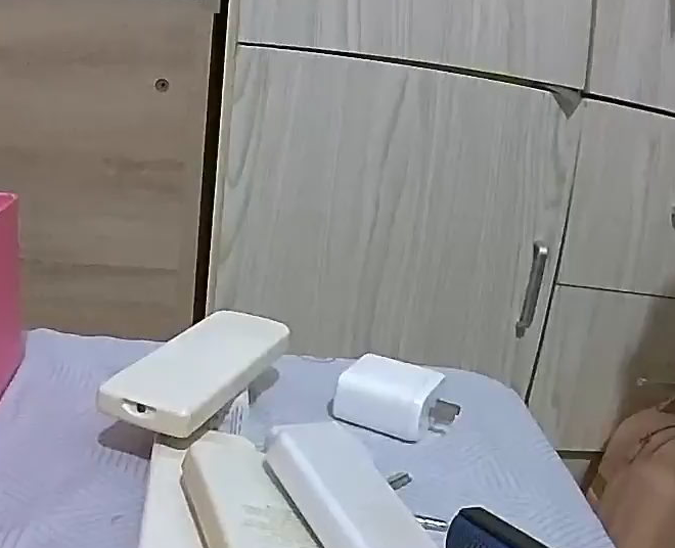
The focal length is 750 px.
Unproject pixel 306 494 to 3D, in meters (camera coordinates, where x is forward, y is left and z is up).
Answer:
(0.287, 0.011, -0.085)

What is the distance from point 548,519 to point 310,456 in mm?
147

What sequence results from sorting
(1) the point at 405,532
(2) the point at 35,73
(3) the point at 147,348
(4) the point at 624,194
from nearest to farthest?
(1) the point at 405,532
(3) the point at 147,348
(2) the point at 35,73
(4) the point at 624,194

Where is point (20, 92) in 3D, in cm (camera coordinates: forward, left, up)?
(74.7, 33.0, 20.2)

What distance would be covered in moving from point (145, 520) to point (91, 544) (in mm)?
29

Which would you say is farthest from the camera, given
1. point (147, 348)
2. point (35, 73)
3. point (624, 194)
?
point (624, 194)

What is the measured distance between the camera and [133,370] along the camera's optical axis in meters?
0.371

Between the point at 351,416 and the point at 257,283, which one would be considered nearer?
the point at 351,416

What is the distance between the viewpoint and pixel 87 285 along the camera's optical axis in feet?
2.668

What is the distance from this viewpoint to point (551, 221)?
829 mm

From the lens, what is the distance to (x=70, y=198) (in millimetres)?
785

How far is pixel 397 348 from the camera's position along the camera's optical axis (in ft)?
2.779

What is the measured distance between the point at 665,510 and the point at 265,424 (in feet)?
1.882

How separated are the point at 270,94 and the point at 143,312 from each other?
0.923 ft

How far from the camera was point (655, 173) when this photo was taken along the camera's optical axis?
0.829 metres

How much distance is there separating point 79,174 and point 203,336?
42.9 centimetres

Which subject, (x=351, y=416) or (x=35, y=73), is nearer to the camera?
(x=351, y=416)

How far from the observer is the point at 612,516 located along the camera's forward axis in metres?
0.834

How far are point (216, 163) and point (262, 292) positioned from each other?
0.147 meters

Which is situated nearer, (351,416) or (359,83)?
(351,416)

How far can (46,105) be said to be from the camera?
2.475 feet

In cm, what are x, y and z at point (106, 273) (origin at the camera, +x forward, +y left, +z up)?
(81.3, 25.4, 0.2)

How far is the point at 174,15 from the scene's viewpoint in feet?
2.448
